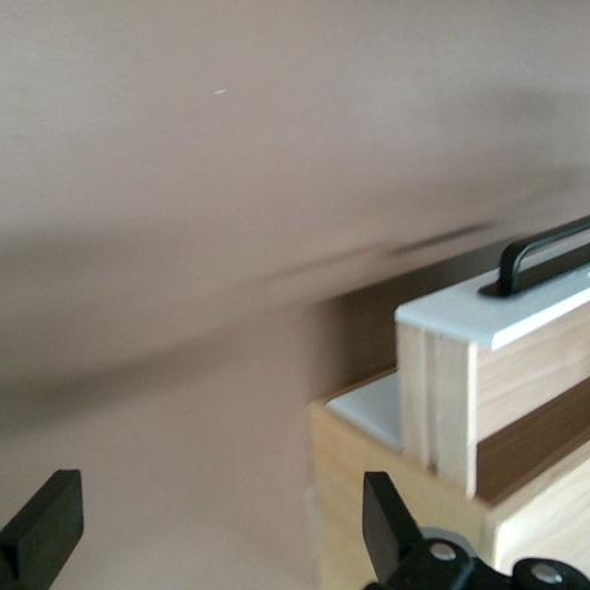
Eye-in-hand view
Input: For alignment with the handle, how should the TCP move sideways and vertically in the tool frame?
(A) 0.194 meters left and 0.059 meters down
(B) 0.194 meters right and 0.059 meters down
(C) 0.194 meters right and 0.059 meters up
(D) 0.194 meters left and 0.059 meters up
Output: C
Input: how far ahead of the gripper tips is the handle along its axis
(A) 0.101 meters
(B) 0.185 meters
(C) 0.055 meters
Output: B
